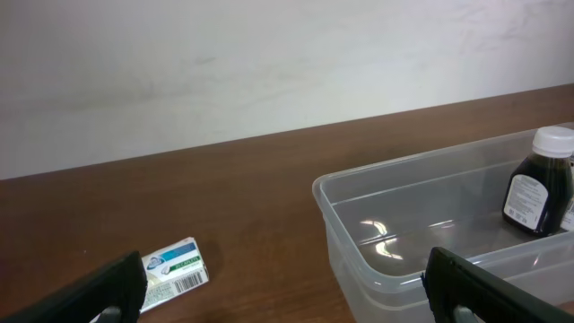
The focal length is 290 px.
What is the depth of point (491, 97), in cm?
68.6
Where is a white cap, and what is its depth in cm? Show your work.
Position in the image: (552, 144)
Edges: (553, 126), (553, 157)
Size in pixels = 157 - 126 = 31 px
Actual size ~ 3.0 cm
Depth = focal length * actual size / size in pixels = 290 * 3.0 / 31 = 28.1 cm
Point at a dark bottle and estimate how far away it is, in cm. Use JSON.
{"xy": [539, 191], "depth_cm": 28.6}
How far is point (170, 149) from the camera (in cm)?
60.2
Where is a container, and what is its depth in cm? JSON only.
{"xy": [413, 203], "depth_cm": 31.7}
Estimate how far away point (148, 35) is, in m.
0.503
